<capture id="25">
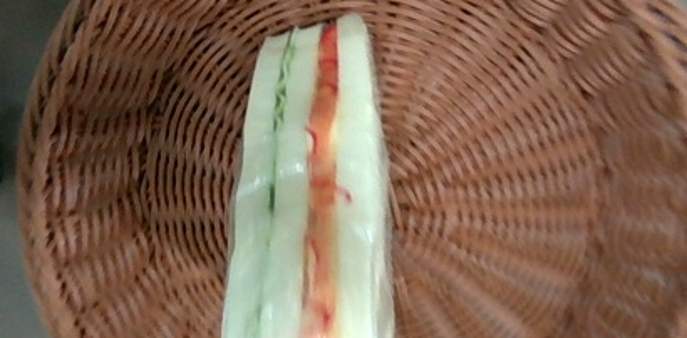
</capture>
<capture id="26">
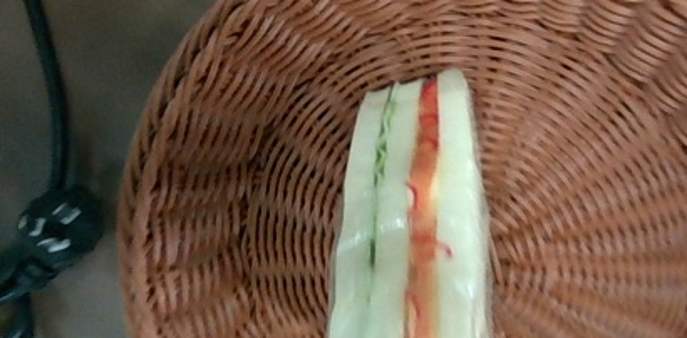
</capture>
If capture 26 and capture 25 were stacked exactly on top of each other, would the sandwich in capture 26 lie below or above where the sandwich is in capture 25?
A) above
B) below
B) below
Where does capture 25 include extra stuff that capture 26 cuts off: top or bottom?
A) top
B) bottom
B) bottom
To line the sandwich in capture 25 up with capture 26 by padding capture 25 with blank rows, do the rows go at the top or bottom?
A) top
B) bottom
A) top
